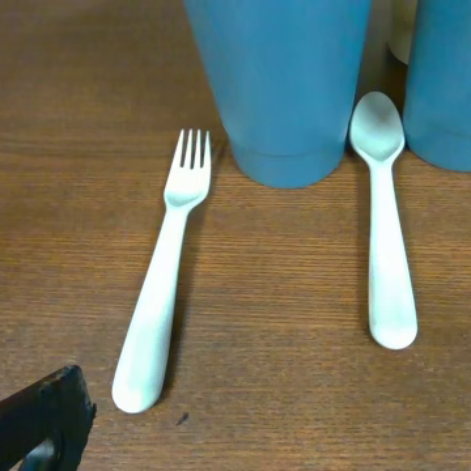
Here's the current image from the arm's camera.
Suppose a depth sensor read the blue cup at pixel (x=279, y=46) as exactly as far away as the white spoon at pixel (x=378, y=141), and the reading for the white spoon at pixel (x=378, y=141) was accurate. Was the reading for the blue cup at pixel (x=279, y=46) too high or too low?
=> too high
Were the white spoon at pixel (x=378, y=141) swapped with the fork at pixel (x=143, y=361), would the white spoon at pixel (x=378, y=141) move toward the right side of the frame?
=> no
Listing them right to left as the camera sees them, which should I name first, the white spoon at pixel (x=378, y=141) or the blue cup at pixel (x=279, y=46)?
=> the white spoon
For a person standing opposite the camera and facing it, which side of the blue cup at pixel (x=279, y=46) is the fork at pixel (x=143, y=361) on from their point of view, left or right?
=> right
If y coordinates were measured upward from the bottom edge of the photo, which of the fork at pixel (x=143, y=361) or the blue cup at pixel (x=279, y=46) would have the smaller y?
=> the fork
